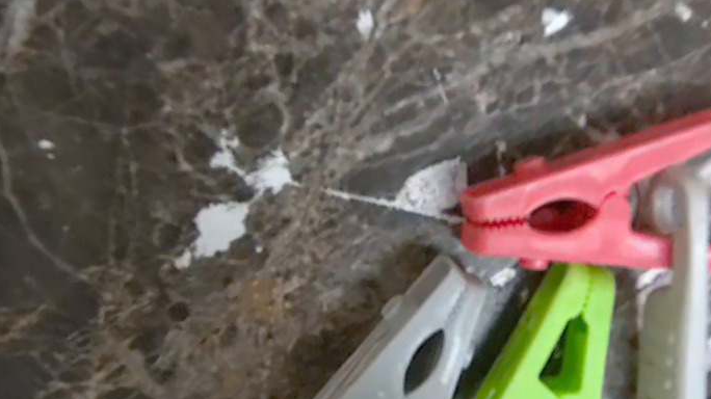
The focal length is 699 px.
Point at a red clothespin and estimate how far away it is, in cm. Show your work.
Position in the image: (599, 203)
Endpoints: (605, 144), (640, 269)
Size in pixels = √((640 - 605)² + (269 - 144)²) = 130 px
True size ≈ 2.1 cm
Depth = focal length × true size / size in pixels = 699 × 2.1 / 130 = 11.3 cm
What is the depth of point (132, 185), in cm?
11.6
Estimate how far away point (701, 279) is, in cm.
11.6
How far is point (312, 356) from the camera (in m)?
0.126
